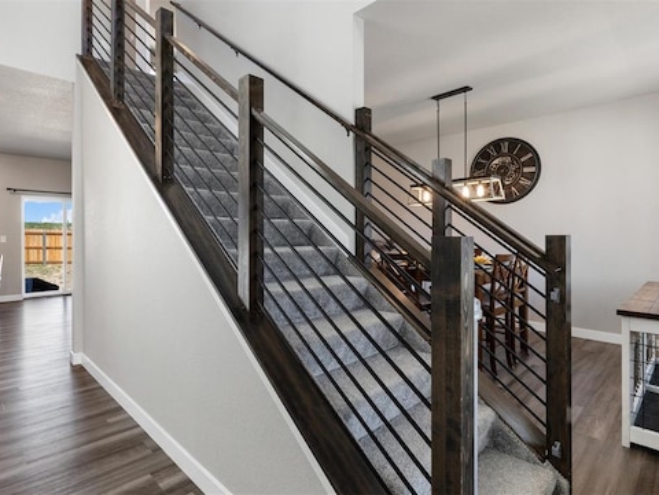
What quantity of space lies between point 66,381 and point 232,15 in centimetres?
344

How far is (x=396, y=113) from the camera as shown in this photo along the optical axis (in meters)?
5.22

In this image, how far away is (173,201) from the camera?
2081 mm

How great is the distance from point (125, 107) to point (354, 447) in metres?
2.67

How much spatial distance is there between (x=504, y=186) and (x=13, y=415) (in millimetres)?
5590

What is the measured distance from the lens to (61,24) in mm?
3414

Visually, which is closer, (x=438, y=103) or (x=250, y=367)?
(x=250, y=367)

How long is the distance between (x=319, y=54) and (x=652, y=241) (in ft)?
13.1

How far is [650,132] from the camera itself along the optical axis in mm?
4481

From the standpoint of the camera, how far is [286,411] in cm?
142

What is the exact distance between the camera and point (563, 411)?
1735 millimetres

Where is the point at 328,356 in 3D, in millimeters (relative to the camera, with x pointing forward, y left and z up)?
(1803, 6, -475)

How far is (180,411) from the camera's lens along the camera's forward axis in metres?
2.03

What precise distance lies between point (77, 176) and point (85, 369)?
160 cm

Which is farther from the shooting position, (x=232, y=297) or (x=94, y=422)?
(x=94, y=422)

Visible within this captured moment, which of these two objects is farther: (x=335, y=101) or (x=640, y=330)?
(x=335, y=101)

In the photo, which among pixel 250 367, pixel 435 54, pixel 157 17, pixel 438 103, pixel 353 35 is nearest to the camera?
pixel 250 367

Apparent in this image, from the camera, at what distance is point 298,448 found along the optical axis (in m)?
1.38

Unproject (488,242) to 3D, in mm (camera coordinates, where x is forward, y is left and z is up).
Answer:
(5710, -2135, 65)

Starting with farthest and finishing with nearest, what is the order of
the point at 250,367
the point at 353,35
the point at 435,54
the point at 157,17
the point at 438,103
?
1. the point at 438,103
2. the point at 435,54
3. the point at 353,35
4. the point at 157,17
5. the point at 250,367

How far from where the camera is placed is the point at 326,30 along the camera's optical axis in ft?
9.55

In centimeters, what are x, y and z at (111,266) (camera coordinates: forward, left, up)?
(274, 148, -13)

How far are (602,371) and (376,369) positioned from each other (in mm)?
2804
